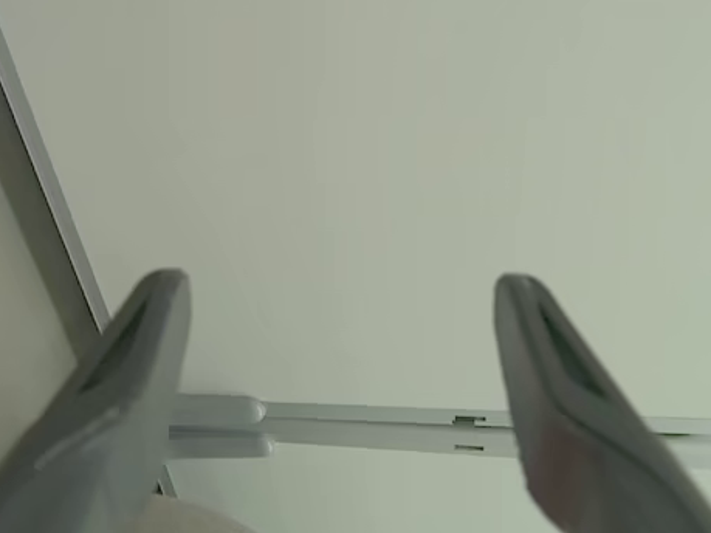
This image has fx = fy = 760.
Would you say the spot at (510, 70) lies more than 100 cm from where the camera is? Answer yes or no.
no
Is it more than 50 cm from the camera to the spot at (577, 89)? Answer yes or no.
yes
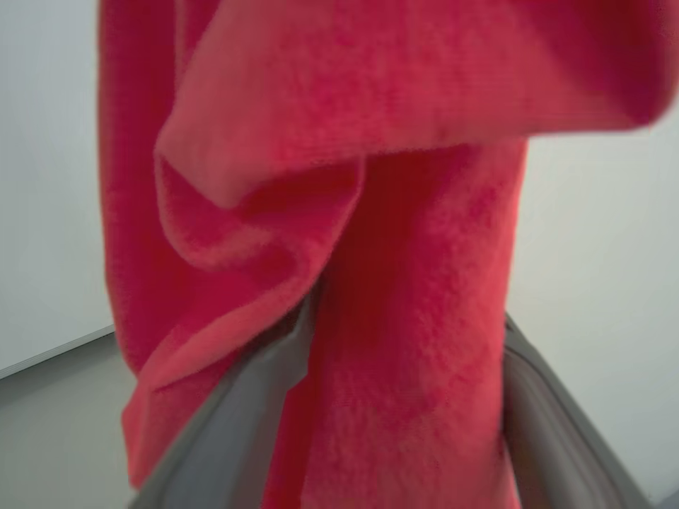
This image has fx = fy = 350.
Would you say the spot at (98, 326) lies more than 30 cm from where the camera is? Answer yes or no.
yes
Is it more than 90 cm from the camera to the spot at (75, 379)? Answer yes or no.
no
